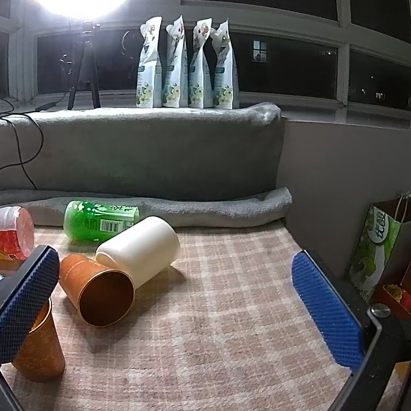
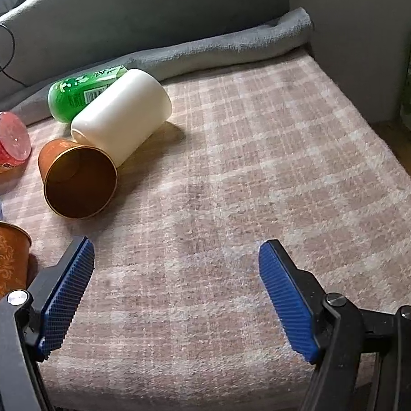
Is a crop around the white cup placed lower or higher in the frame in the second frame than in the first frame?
Higher
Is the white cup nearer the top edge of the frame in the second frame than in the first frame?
Yes
